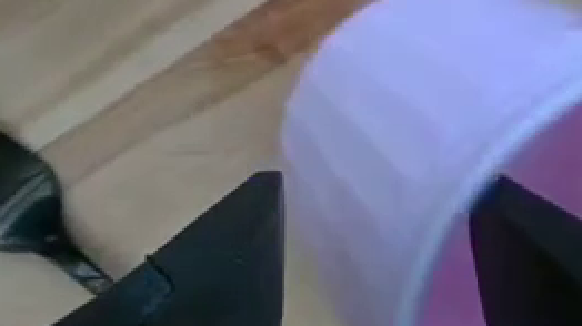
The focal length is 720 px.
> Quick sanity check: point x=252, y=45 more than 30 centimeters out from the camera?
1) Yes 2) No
2)
